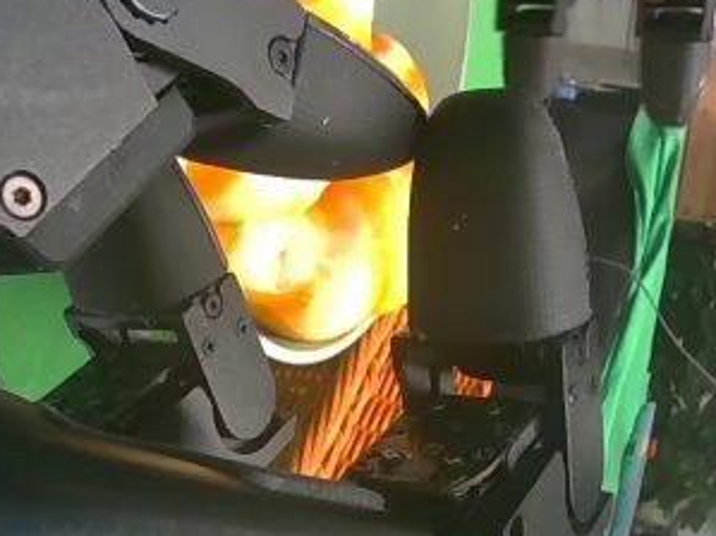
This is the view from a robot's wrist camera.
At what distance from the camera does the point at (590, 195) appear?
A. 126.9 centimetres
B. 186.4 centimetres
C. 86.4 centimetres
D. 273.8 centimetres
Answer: A.
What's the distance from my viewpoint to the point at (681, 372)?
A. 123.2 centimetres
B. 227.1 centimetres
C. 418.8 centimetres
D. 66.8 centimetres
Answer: C.
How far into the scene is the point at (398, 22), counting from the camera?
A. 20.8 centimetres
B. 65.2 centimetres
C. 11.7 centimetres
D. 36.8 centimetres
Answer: D.
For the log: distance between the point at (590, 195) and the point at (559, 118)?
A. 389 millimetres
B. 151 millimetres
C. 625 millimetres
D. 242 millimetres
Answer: B.
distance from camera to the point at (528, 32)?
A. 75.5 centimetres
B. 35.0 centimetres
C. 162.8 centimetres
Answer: B.
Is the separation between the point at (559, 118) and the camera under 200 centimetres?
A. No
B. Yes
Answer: B.
